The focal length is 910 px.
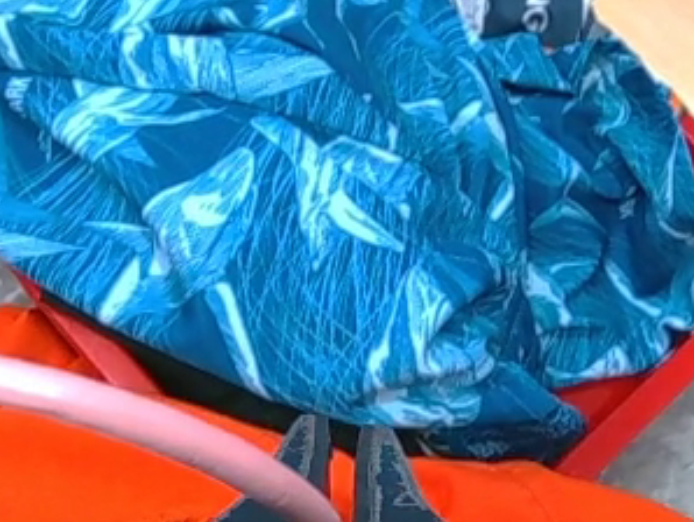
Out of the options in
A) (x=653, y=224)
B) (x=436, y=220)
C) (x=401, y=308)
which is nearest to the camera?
(x=401, y=308)

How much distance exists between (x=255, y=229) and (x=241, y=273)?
0.054ft

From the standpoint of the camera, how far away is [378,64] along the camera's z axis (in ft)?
1.369

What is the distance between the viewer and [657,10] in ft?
1.892

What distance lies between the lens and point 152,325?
332 mm

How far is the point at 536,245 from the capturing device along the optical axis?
45.8 centimetres

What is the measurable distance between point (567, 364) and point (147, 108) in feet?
0.761

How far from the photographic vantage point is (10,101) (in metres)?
0.354

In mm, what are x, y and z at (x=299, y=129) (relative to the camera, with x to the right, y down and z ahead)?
(-17, -48, 341)

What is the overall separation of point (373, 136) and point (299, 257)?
6.7 cm

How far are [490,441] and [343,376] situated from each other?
0.070 m

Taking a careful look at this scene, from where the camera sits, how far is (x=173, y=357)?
350 millimetres

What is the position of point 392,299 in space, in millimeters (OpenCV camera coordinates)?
(16, 14, 327)

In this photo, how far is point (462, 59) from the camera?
446mm

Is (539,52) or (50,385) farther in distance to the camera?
(539,52)

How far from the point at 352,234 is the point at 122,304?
88 millimetres

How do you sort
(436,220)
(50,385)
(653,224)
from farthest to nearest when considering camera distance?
(653,224) → (436,220) → (50,385)

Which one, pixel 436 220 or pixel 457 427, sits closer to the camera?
pixel 457 427

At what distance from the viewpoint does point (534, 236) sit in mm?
456

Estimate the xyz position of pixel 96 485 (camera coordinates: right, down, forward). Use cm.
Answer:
(-8.0, 7.2, 29.1)

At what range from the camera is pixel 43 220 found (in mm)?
350

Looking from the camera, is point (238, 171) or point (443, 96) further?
point (443, 96)

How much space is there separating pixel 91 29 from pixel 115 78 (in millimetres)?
22
